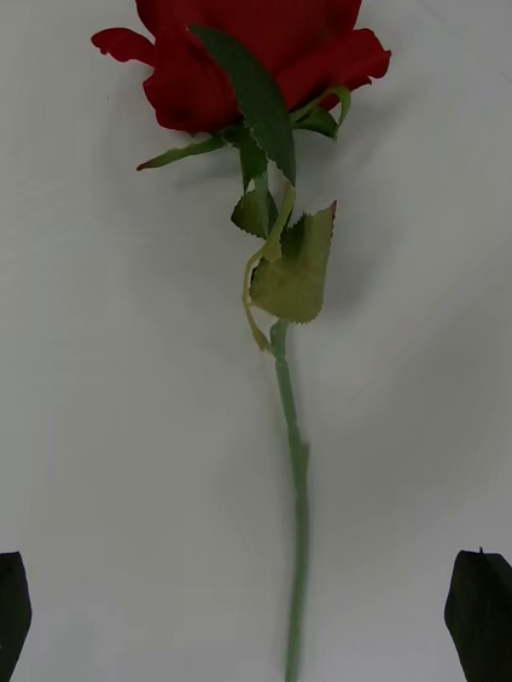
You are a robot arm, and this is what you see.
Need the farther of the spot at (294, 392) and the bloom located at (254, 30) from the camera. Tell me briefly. Looks like the spot at (294, 392).
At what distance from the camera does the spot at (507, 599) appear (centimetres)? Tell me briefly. About 8.5 cm from the camera.
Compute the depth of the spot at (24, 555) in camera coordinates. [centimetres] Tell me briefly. Depth: 20.9 cm.
